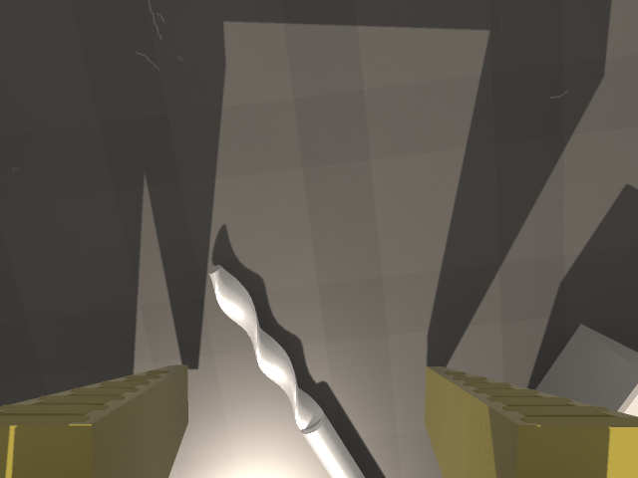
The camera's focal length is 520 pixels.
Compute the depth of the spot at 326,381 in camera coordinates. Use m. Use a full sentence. From the viewpoint of this photo, the spot at 326,381 is 0.147 meters away.
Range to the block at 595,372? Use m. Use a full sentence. Measured from the camera, the block at 595,372 is 0.129 meters away.
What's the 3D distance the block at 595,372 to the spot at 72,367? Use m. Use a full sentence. The estimated distance from the spot at 72,367 to the block at 595,372 is 0.140 meters.
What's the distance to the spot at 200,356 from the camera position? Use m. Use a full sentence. From where the picture was taken, the spot at 200,356 is about 0.145 meters away.
